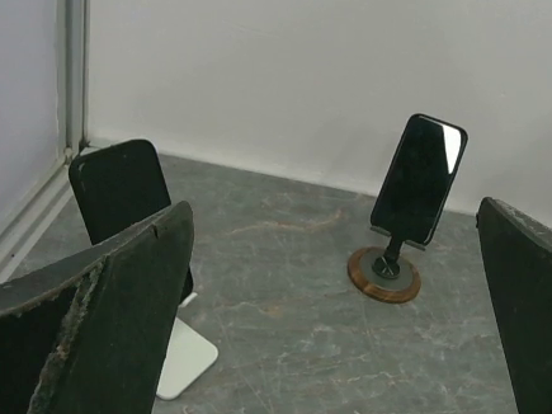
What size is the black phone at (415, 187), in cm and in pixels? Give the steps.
True span ≈ 14.9 cm
Edge pixels: (396, 238), (442, 121)
Span in pixels = √((442 − 396)² + (238 − 121)²) = 126 px
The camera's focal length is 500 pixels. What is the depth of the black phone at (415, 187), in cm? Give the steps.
Depth = focal length × true span ÷ span in pixels = 500 × 14.9 ÷ 126 = 59.1 cm
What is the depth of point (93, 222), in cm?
37.4
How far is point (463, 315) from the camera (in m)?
0.595
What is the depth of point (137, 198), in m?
0.408
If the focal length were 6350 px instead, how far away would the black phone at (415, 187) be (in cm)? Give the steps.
Depth = focal length × true span ÷ span in pixels = 6350 × 14.9 ÷ 126 = 750.9 cm
